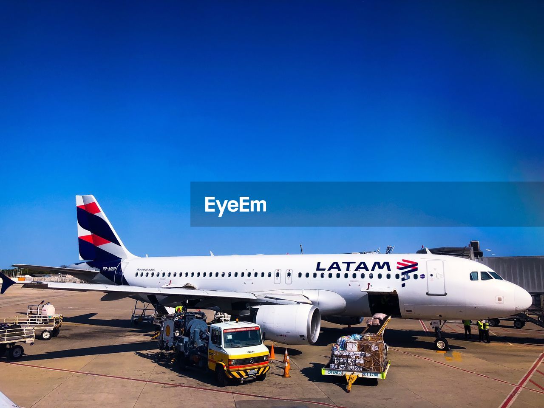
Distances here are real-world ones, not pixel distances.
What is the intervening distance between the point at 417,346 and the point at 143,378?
47.5 ft

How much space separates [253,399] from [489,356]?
1289 cm

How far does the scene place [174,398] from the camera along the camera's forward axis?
39.8ft

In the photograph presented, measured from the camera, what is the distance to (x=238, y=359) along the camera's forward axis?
12.9 meters

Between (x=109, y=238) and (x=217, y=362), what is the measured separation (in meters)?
20.3

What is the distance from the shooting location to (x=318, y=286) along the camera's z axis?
72.6 ft

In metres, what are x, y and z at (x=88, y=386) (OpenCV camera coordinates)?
(-6.31, 6.30, 13.35)

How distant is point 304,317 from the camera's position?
17500 mm

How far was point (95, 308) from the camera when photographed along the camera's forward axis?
42219 mm

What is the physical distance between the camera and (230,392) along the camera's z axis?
12719 mm

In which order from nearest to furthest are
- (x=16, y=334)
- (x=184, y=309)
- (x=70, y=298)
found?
1. (x=16, y=334)
2. (x=184, y=309)
3. (x=70, y=298)

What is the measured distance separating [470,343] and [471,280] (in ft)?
17.3

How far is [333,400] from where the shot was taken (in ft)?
39.7

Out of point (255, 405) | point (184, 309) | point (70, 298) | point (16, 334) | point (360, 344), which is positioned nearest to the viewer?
point (255, 405)

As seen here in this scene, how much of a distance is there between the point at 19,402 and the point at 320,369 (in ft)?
34.3

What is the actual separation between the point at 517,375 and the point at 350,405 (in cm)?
812

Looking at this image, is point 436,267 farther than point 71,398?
Yes

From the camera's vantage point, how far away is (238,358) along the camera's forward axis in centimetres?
1291

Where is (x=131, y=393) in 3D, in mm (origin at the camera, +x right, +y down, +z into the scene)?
(-4589, 6167, 12633)

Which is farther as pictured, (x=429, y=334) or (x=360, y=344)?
(x=429, y=334)

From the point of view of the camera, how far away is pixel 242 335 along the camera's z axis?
1392 centimetres

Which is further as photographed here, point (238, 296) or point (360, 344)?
point (238, 296)

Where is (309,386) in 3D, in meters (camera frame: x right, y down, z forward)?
(1.31, 6.34, 13.51)
